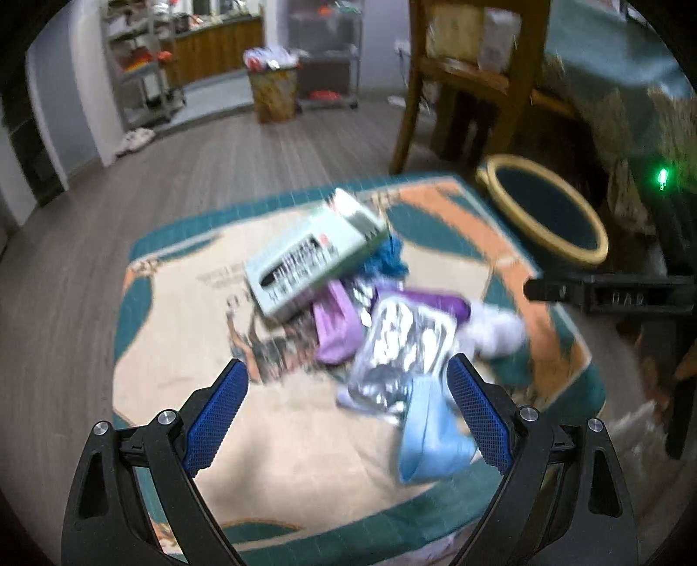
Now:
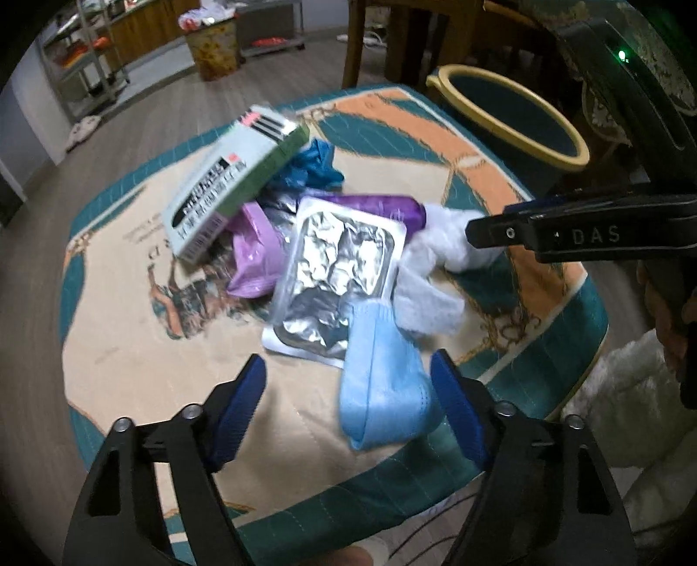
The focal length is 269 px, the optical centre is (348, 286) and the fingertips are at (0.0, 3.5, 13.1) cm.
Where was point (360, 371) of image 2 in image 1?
[418, 425]
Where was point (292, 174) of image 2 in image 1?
[370, 261]
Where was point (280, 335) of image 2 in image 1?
[353, 395]
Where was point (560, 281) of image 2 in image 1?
[567, 366]
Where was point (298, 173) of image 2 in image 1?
[375, 262]
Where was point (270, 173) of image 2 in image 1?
[356, 261]
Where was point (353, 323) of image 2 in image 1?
[412, 392]
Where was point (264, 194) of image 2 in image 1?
[342, 274]
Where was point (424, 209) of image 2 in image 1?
[469, 305]
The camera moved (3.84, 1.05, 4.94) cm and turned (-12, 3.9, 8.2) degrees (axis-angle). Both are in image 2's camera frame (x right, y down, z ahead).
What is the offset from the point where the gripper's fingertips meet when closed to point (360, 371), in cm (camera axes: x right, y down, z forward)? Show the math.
In image 1: (418, 425)
Lens distortion: too large to triangulate
Estimated depth ≈ 11.9 cm
Right of the camera = (x − centre x) × depth ÷ focal length = (360 − 348) × 11.9 ÷ 269 = 0.5 cm
Down from the camera = (y − centre y) × depth ÷ focal length = (371 − 286) × 11.9 ÷ 269 = 3.8 cm
Offset = (right, down, depth) − fingertips = (0.5, 3.8, 11.9) − (0.0, 3.5, 13.1) = (0.5, 0.3, -1.2) cm
If I closed now, would that point be between the fingertips? yes
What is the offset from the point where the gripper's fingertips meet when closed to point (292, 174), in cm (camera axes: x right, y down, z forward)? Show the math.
In image 1: (370, 261)
Lens distortion: too large to triangulate
Estimated depth ≈ 18.7 cm
Right of the camera ≈ -4.3 cm
Down from the camera ≈ -8.4 cm
Offset = (right, down, depth) − fingertips = (-4.3, -8.4, 18.7) − (0.0, 3.5, 13.1) = (-4.3, -11.9, 5.6) cm
If I closed now, would that point be between the fingertips? no
